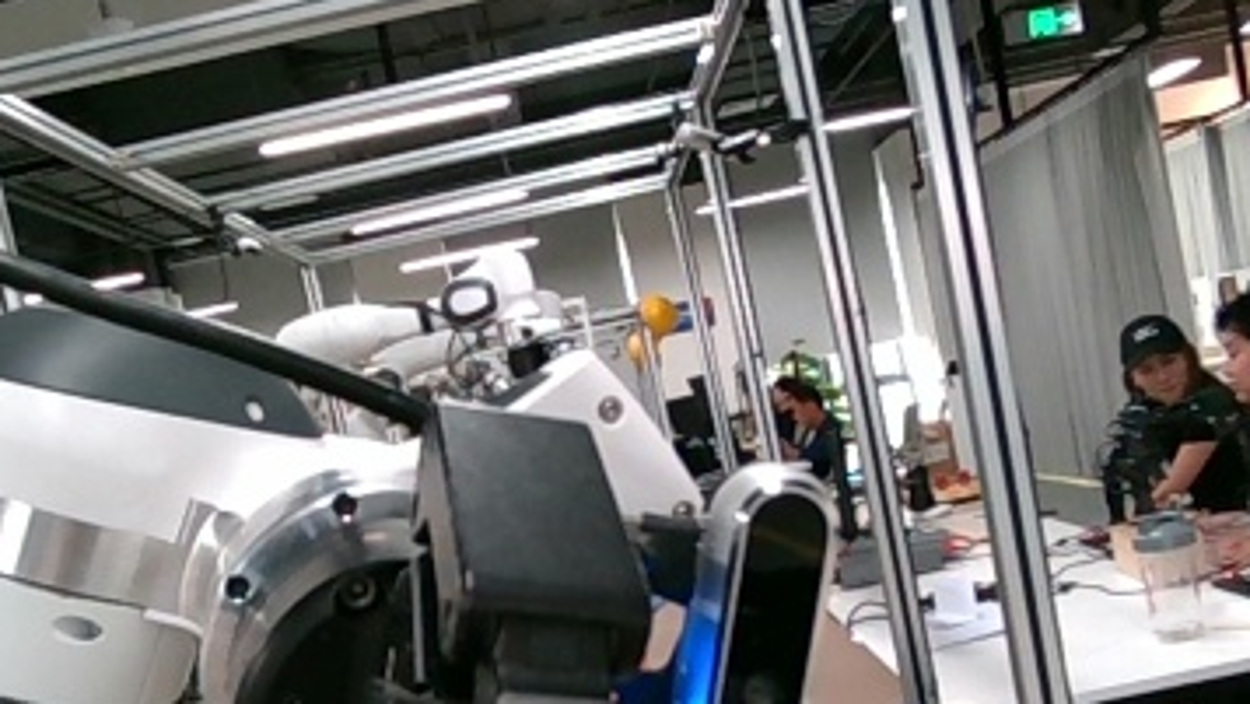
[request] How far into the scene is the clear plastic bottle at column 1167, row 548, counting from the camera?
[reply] 89.1in
